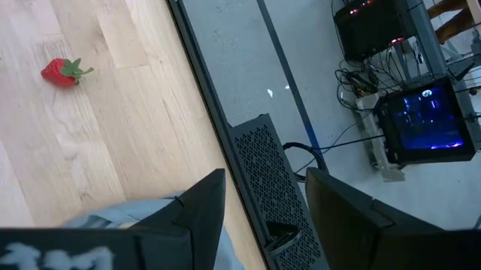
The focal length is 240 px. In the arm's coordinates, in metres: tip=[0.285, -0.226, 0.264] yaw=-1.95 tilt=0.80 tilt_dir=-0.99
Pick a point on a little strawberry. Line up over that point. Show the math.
Little strawberry: pixel (62, 72)
Spot straight below the gripper: (147, 194)
Offset right in the image: about -0.118 m
Offset up in the image: about 0.138 m
Image right, in the arm's axes = (cos(yaw), sin(yaw)) = (cos(-1.95), sin(-1.95)) = (-0.370, -0.929)
Image up, in the arm's axes = (-sin(yaw), cos(yaw)) = (0.929, -0.370)
Move = offset right * image right + offset up * image up = -0.118 * (-0.370, -0.929) + 0.138 * (0.929, -0.370) = (0.172, 0.059) m
Goal = tip + move = (0.285, -0.226) + (0.172, 0.059) = (0.457, -0.167) m
Distance to move = sqrt(0.172^2 + 0.059^2) = 0.182 m
Already lined up (within 0.02 m)? 0.182 >= 0.02, so no
